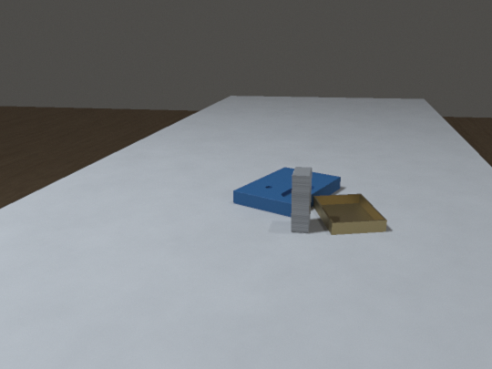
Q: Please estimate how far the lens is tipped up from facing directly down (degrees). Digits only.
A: 72
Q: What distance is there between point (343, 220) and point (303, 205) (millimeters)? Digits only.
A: 61
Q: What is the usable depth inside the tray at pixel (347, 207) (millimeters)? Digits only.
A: 11
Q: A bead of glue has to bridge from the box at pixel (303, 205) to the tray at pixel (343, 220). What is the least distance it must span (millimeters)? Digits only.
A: 14
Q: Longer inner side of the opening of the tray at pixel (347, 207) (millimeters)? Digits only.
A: 75
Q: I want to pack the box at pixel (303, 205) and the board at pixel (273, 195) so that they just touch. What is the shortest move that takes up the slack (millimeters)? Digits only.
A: 9
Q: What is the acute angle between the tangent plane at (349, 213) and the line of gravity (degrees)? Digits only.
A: 90
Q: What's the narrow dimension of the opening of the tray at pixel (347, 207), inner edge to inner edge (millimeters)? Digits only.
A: 52
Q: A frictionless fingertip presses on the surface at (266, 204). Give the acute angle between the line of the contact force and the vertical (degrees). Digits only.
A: 90
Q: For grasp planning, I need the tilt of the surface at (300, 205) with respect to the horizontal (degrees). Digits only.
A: 90
